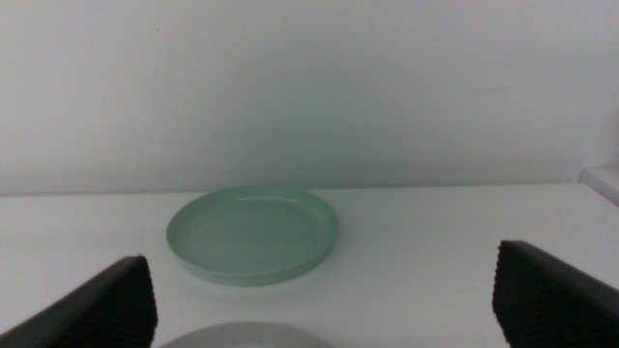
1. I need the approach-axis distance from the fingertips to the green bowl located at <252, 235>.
34.5 cm
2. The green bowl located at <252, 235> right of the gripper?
no
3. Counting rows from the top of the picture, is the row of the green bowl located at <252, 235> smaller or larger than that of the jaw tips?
smaller
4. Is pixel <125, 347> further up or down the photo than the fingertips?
down
